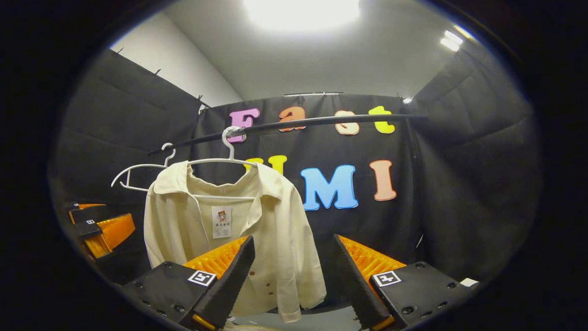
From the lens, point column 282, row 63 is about 1965 mm away.
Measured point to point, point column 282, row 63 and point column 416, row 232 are 2721 mm apart.
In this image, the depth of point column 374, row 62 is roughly 1709 mm.
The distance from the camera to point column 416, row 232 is 704 mm.
